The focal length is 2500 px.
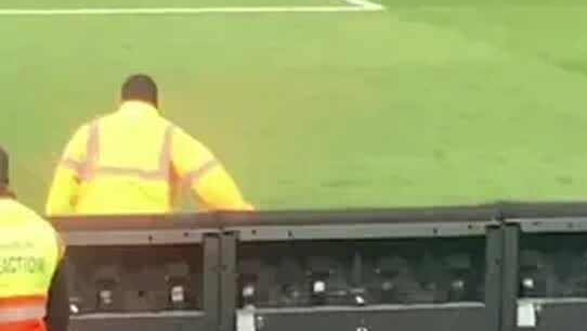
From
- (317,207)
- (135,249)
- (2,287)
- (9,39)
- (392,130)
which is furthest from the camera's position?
(9,39)

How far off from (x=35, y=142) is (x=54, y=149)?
290 millimetres

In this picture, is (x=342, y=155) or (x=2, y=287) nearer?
(x=2, y=287)

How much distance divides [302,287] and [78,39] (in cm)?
1292

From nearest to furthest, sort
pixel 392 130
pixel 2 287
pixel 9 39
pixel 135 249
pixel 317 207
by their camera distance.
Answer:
pixel 2 287
pixel 135 249
pixel 317 207
pixel 392 130
pixel 9 39

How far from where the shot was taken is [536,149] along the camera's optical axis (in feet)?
65.8

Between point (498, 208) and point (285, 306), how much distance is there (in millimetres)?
1176

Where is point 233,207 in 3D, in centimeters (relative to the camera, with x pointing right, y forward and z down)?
(-30, 1264, 21)

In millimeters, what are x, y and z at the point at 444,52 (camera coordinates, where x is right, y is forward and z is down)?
(1484, 24774, -1108)

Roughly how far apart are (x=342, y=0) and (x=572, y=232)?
1580 cm

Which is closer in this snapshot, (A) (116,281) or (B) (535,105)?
(A) (116,281)

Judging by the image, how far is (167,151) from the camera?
12.8 metres

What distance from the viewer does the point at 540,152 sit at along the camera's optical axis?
19.9m

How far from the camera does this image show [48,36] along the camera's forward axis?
25.3m

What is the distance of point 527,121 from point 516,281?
8.84 meters

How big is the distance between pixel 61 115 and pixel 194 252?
880 centimetres

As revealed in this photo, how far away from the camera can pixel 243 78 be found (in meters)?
23.2

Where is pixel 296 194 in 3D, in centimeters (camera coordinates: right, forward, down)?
(2, 1818, 21)

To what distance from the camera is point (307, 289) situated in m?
12.5

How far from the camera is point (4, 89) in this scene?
72.3 ft

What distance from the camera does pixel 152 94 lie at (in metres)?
12.7

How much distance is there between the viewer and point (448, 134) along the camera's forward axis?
67.5 feet

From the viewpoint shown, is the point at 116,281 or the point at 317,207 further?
the point at 317,207
